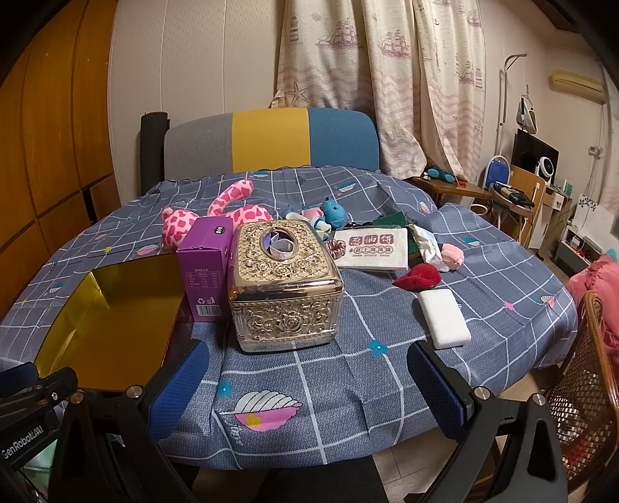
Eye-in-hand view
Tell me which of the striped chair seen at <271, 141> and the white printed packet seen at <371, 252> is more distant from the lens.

the striped chair

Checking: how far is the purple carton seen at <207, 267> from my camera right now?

about 10.4 inches

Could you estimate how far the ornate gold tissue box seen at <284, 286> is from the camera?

about 8.7 inches

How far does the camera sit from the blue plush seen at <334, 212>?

about 21.5 inches

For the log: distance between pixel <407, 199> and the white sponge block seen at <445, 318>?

about 21.9 inches

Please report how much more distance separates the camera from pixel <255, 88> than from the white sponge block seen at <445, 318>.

about 29.1 inches

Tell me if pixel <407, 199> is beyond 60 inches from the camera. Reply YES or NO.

NO

